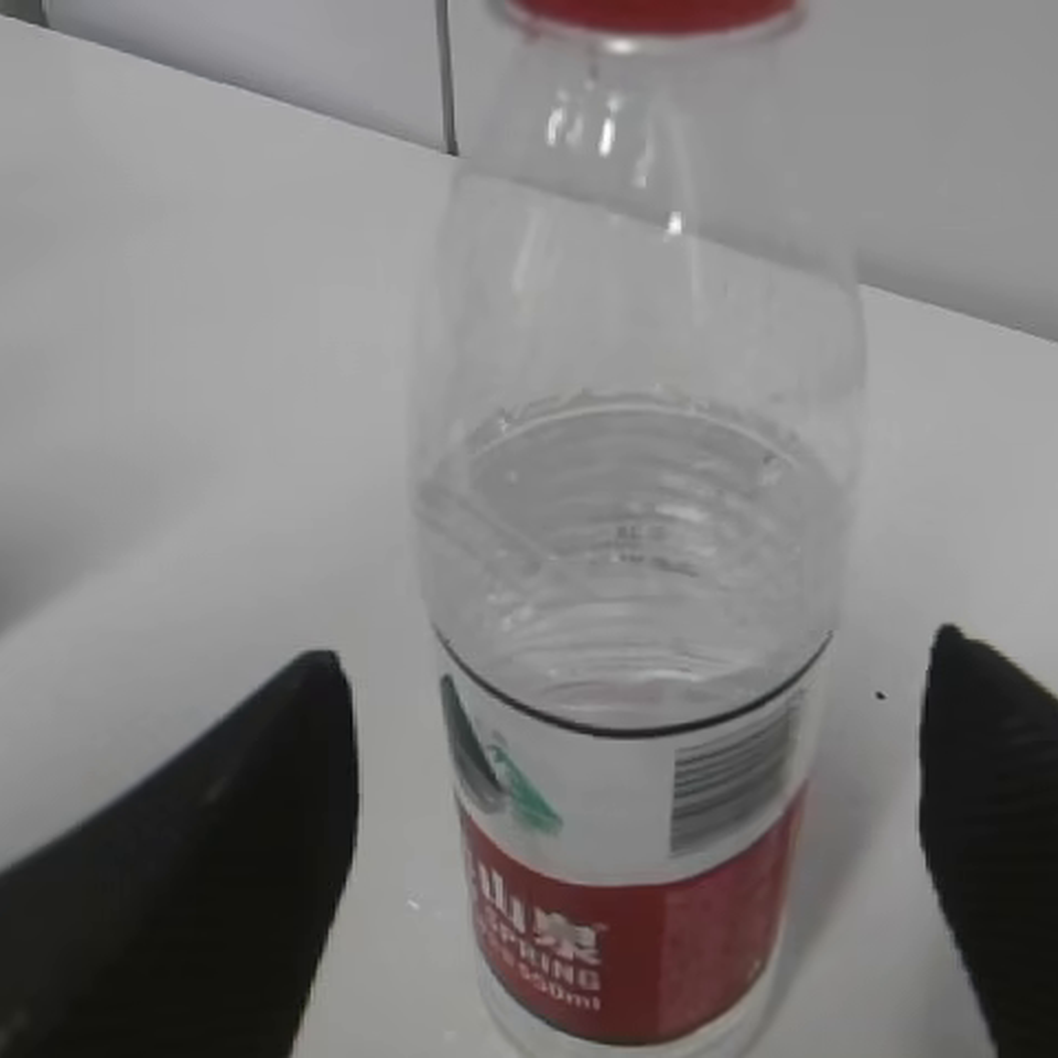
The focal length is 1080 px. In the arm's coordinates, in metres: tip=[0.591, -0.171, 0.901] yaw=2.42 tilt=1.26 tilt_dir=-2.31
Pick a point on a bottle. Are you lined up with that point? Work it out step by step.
Bottle: pixel (629, 662)
Where the gripper would land, going straight down: (602, 1021)
Gap right in the picture ≈ 0.000 m
Gap up in the picture ≈ 0.012 m
Picture right, in the arm's axes = (cos(yaw), sin(yaw)) = (cos(2.42), sin(2.42)) = (-0.751, 0.661)
Picture up, in the arm's axes = (-sin(yaw), cos(yaw)) = (-0.661, -0.751)
Move = gap right × picture right + gap up × picture up = 0.000 × (-0.751, 0.661) + 0.012 × (-0.661, -0.751) = (-0.008, -0.009) m
Target = tip + move = (0.591, -0.171) + (-0.008, -0.009) = (0.583, -0.180) m
Distance to move = √((-0.008)² + (-0.009)²) = 0.012 m
Lined up (within 0.02 m)? 0.012 < 0.02, so yes
